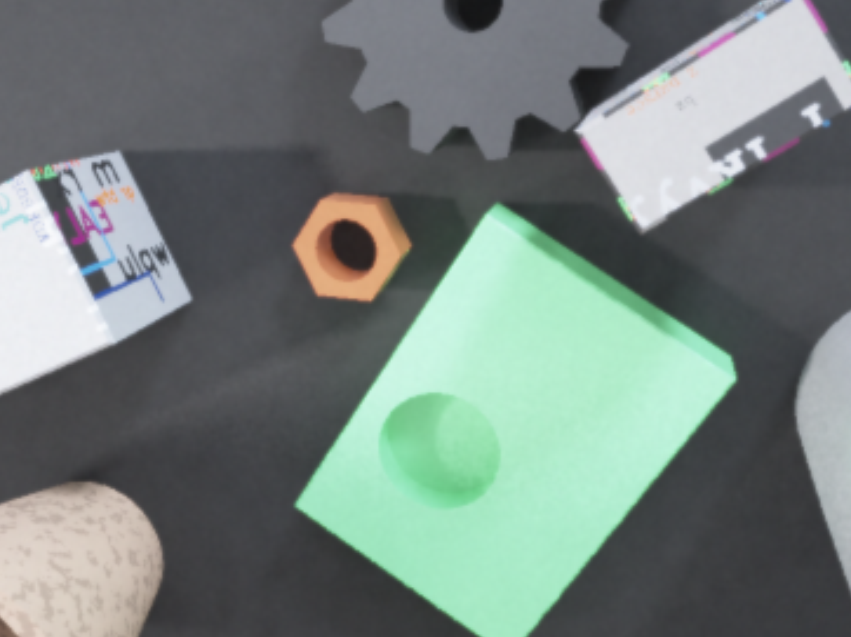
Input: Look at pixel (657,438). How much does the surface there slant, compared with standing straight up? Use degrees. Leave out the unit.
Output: 90
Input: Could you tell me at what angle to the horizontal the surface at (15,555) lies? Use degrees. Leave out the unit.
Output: 80
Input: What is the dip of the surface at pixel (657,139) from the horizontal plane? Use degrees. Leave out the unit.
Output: 0
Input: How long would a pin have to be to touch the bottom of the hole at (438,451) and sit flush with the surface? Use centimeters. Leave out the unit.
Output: 0.8
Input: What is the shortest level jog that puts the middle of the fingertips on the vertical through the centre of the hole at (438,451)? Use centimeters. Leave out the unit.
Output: 0.8
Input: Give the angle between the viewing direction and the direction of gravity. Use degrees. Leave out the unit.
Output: 19
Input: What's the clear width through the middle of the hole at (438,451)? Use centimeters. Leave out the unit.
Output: 2.5
